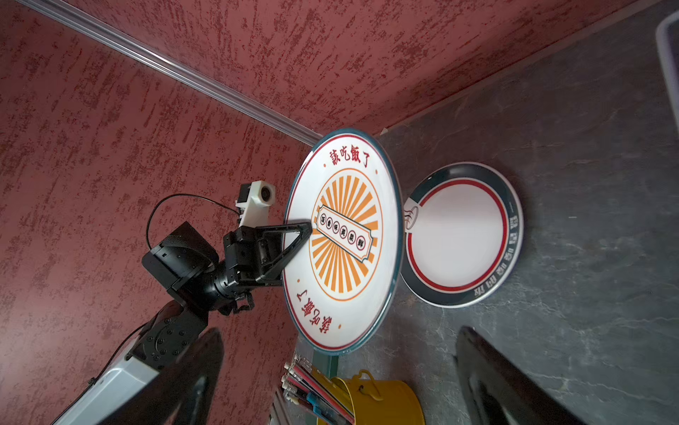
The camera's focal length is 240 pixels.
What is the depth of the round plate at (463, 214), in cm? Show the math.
Actual size ≈ 19.4 cm
Edge pixels: (459, 306), (466, 162)
Apparent size = √((466 − 459)² + (306 − 162)²) = 144 px
Distance from the camera = focal length × actual size ÷ apparent size = 240 × 19.4 ÷ 144 = 32.3 cm
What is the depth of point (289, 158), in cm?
77.0
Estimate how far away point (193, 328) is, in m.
0.31
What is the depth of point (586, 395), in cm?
20.7
